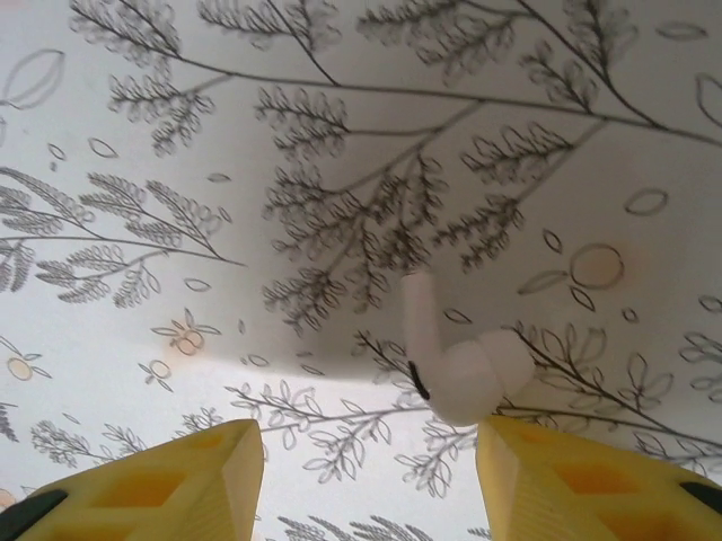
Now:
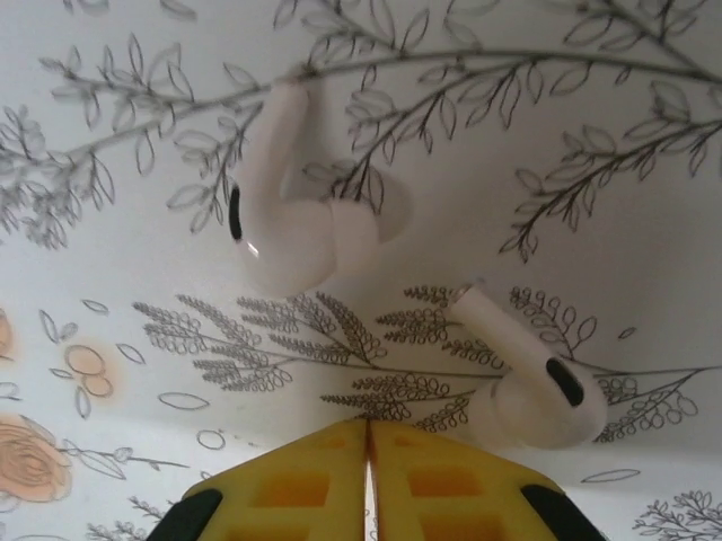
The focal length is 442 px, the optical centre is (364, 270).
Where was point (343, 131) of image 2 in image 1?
[421, 440]
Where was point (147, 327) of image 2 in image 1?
[287, 531]
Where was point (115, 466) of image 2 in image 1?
out of view
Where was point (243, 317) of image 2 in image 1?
[354, 532]
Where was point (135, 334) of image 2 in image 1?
[279, 533]
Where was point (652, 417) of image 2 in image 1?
out of view
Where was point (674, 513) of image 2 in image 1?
out of view
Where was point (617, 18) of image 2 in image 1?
[605, 397]
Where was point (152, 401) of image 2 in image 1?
out of view
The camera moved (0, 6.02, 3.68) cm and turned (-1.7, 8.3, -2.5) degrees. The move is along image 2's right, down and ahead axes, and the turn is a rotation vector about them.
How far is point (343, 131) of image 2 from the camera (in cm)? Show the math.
Match in image 1: (421, 440)
Lens distortion: small
Corrected for the turn = (421, 440) rotated by (1.7, -8.3, 2.5) degrees = (349, 425)
Disparity in y = 425 − 131 = 294 px
Pixels from centre = 425 − 270 = 155 px
Depth = (focal length × move down − pixels from centre × move ahead) / disparity = (442 × 6.02 − 155 × 3.68) / 294 = (2660.84 − 570.4) / 294 = 2090.44 / 294 = 7.1 cm
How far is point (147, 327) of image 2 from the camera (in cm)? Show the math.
Match in image 1: (287, 531)
Lens distortion: small
Corrected for the turn = (287, 531) rotated by (1.7, -8.3, 2.5) degrees = (209, 518)
Disparity in y = 518 − 327 = 191 px
Pixels from centre = 518 − 270 = 248 px
Depth = (focal length × move down − pixels from centre × move ahead) / disparity = (442 × 6.02 − 248 × 3.68) / 191 = (2660.84 − 912.64) / 191 = 1748.2 / 191 = 9.2 cm
